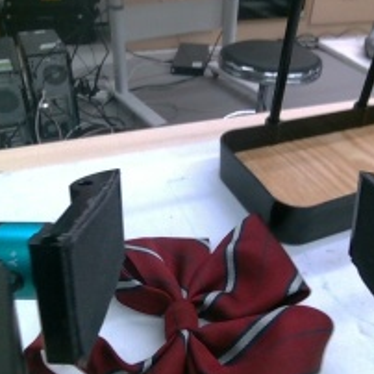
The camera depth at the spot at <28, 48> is 1.459 metres.
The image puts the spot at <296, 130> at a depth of 0.326 metres.
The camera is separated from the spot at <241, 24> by 2.630 metres.
